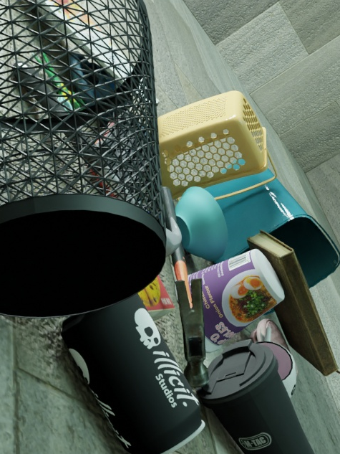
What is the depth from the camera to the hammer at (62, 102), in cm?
80.0
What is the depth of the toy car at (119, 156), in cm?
93.6
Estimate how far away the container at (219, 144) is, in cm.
110.5
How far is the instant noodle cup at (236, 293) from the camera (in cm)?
94.0
